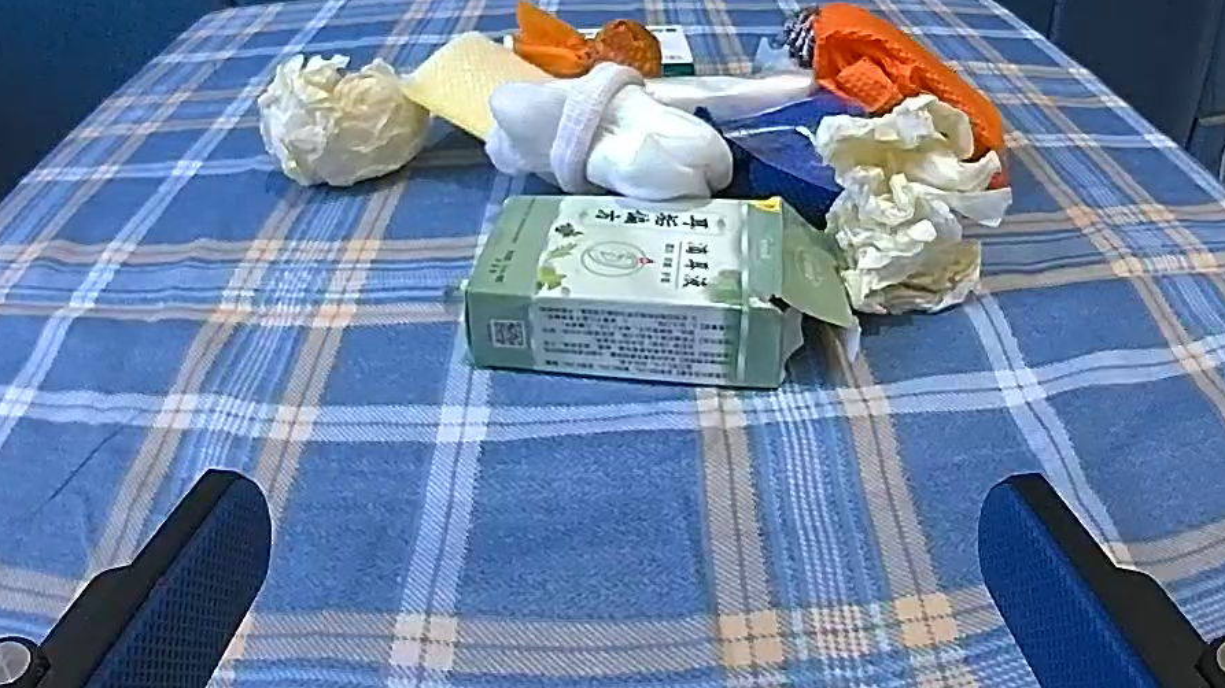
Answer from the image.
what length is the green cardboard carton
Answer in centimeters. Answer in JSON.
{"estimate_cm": 10.3}
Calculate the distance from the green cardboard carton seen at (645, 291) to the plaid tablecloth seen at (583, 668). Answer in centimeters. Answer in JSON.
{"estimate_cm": 9.9}
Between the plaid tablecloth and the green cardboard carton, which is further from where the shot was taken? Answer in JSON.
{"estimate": "green cardboard carton"}
